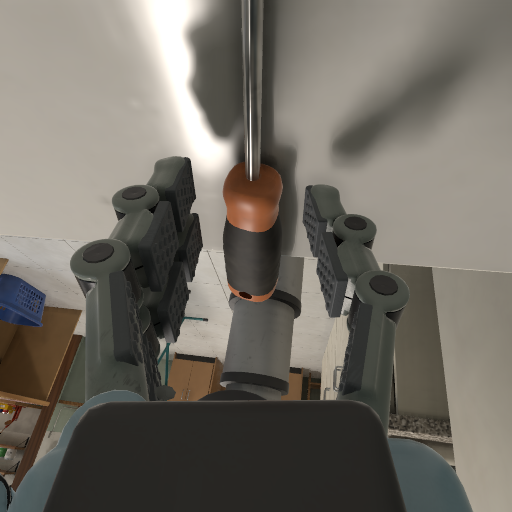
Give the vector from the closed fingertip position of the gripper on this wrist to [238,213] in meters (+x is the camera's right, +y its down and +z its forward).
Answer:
(-0.006, -0.002, 0.013)

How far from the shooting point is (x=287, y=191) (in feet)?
0.577

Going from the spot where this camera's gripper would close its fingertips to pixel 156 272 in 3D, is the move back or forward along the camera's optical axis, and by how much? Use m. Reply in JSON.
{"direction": "back", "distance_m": 0.044}

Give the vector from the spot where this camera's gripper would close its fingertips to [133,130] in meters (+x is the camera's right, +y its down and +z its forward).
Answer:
(-0.052, -0.038, 0.010)

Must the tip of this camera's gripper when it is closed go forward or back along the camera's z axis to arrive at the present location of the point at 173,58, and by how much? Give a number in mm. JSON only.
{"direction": "back", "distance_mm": 22}

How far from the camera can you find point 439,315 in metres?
0.846

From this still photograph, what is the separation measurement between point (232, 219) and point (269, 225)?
18 mm

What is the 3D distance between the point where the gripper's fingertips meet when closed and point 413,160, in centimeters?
7.2

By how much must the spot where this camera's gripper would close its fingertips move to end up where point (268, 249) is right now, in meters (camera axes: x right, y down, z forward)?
(0.009, 0.014, 0.032)

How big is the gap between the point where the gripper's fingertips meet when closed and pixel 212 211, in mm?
60

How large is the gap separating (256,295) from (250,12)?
0.151 metres

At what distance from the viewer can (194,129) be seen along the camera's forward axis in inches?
5.87

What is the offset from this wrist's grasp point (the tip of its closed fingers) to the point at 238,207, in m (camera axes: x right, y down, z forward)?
(-0.005, -0.004, 0.009)

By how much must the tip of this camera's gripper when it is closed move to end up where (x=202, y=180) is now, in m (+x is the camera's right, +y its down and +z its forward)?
(-0.025, -0.021, 0.033)

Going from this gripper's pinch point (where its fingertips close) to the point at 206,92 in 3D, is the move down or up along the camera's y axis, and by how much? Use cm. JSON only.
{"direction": "up", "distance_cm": 4.5}

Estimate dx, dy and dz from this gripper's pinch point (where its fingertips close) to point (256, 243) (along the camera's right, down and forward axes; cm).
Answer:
(0.3, 1.1, 2.8)

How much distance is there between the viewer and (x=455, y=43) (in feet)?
0.347

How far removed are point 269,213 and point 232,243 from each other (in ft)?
0.101

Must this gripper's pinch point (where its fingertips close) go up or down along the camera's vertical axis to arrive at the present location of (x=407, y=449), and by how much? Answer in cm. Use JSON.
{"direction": "down", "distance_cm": 4.6}

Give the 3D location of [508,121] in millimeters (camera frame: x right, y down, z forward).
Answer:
(91, -48, 126)
